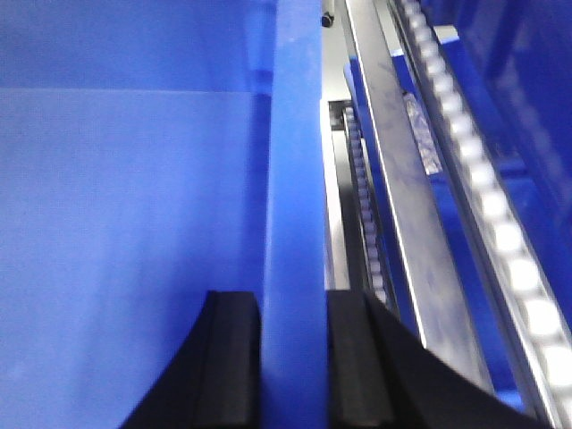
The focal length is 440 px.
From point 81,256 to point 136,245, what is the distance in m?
0.034

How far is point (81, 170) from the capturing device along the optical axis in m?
0.306

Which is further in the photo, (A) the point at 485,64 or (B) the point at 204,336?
(A) the point at 485,64

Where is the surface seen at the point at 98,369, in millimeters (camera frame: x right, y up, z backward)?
(-106, -96, -253)

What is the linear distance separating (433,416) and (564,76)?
1.083ft

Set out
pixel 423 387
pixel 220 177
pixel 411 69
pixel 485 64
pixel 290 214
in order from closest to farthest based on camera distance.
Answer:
pixel 423 387 < pixel 290 214 < pixel 220 177 < pixel 485 64 < pixel 411 69

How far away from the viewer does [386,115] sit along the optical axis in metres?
0.444

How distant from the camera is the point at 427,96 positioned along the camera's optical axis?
50.8 centimetres

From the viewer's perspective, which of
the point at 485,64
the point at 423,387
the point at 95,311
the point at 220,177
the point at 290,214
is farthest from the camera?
the point at 485,64

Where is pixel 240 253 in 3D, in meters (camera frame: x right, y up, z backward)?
(-0.029, -0.035, -0.287)

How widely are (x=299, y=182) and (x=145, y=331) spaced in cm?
18.0

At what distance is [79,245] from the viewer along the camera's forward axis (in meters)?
0.284

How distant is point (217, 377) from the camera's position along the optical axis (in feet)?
0.259

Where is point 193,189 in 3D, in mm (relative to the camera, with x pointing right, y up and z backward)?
(-62, 7, -300)

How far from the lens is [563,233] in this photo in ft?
1.025

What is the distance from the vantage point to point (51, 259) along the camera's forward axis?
0.281 meters

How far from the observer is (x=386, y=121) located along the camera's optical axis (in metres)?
0.436

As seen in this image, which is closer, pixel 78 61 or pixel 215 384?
pixel 215 384

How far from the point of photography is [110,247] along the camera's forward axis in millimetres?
283

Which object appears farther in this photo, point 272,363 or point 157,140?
point 157,140

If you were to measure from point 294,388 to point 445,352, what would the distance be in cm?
22.9

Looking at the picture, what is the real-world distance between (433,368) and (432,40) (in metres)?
0.550
